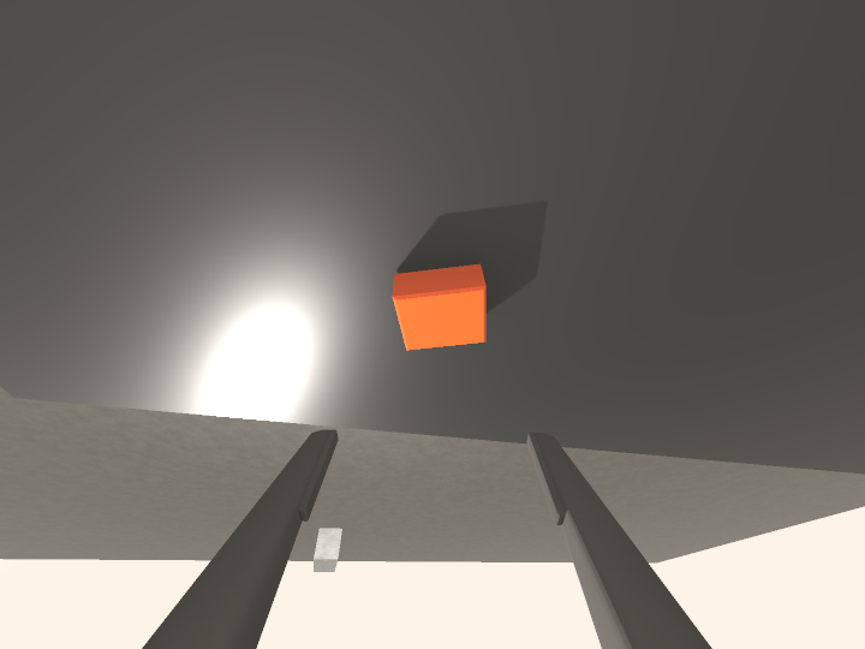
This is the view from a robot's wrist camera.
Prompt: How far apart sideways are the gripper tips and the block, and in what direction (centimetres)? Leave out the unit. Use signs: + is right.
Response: 0.4

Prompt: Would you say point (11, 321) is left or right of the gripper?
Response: left

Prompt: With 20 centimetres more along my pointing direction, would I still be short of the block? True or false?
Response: False.

